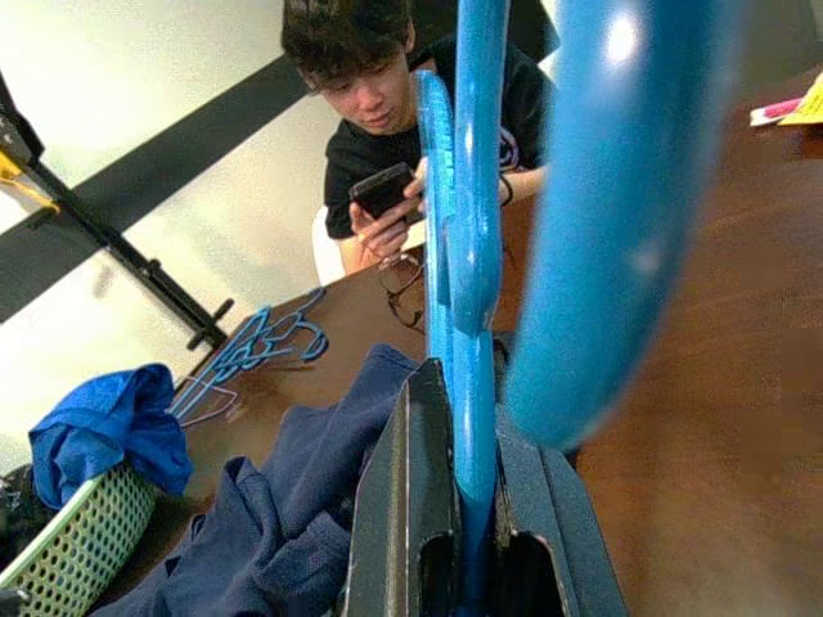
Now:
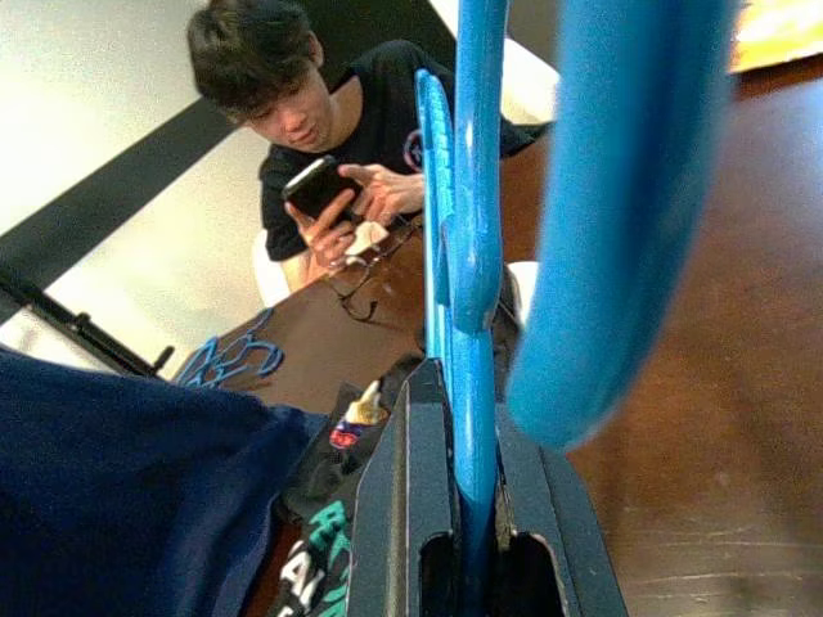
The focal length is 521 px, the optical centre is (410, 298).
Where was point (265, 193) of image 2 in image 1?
[330, 169]
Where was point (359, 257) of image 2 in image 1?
[411, 255]
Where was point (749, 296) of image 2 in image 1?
[817, 411]
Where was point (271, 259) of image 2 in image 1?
[330, 236]
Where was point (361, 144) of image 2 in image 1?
hidden
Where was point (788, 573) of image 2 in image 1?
out of view
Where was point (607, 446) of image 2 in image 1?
[627, 547]
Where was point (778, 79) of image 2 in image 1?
out of view
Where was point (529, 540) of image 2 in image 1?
on the gripper
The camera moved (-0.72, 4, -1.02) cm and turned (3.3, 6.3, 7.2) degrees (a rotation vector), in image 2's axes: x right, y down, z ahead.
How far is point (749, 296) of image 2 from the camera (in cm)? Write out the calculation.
In image 1: (817, 411)
Lens distortion: small
Without the rotation = (817, 411) rotated by (-3.3, -6.3, -7.2) degrees = (747, 388)
Disparity in y = 388 − 296 = 92 px
Pixels from centre = 388 − 298 = 90 px
Depth = (focal length × move down − pixels from centre × move ahead) ÷ disparity = (521 × 4 − 90 × (-1.02)) ÷ 92 = (2084 − (-91.8)) ÷ 92 = 2175.8 ÷ 92 = 23.7 cm
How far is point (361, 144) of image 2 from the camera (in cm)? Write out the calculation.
In image 1: hidden, so can't triangulate
Estimated depth ≈ 91.0 cm
